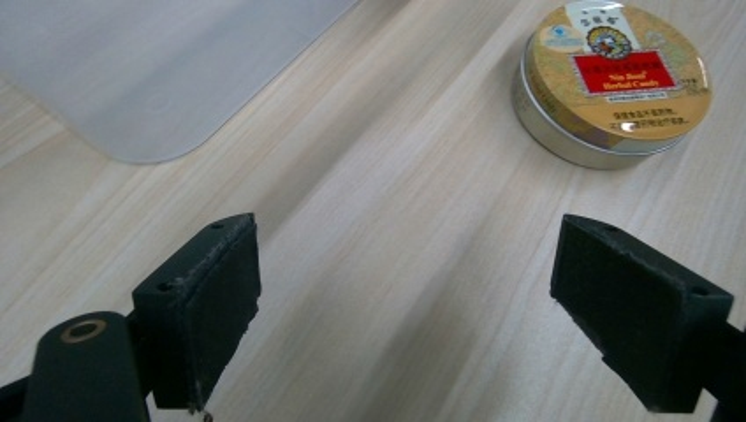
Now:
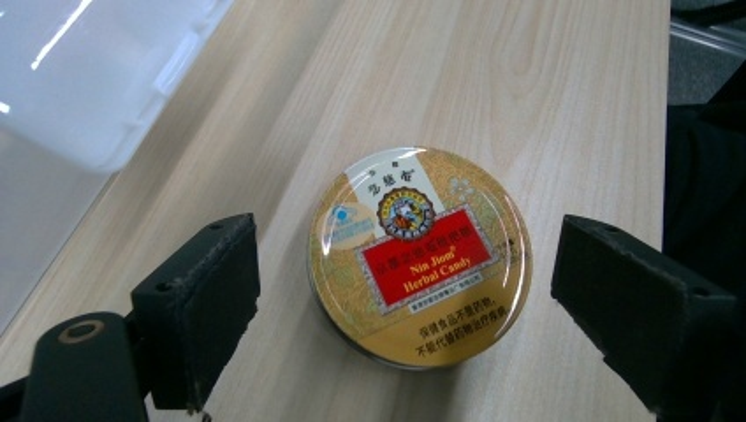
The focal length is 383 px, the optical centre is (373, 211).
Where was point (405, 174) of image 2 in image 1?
[610, 19]
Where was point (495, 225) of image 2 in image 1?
[681, 67]
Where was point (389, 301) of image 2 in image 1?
[591, 90]
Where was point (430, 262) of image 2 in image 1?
[625, 76]
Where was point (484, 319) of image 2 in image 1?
[666, 121]
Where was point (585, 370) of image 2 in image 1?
[728, 216]
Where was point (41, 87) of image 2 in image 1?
out of view
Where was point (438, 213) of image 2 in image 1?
[635, 49]
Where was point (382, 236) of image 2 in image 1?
[589, 51]
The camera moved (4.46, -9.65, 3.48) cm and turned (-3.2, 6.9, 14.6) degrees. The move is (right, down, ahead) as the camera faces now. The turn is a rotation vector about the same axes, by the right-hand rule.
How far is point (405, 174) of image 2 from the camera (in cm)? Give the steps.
Match in image 1: (610, 19)
Lens distortion: small
Without the rotation = (610, 19) rotated by (3.2, -6.9, -14.6) degrees = (502, -44)
Shift in y = -44 - 174 = -218 px
Pixels from centre = -44 - 211 = -255 px
Depth = (focal length * move down - pixels from centre * move ahead) / shift = (383 * (-9.65) - (-255) * 3.48) / (-218) = (-3695.95 - (-887.4)) / (-218) = -2808.55 / (-218) = 12.9 cm
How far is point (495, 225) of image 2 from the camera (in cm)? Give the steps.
Match in image 1: (681, 67)
Lens distortion: small
Without the rotation = (681, 67) rotated by (3.2, -6.9, -14.6) degrees = (574, -10)
Shift in y = -10 - 225 = -235 px
Pixels from centre = -10 - 211 = -221 px
Depth = (focal length * move down - pixels from centre * move ahead) / shift = (383 * (-9.65) - (-221) * 3.48) / (-235) = (-3695.95 - (-769.08)) / (-235) = -2926.87 / (-235) = 12.5 cm
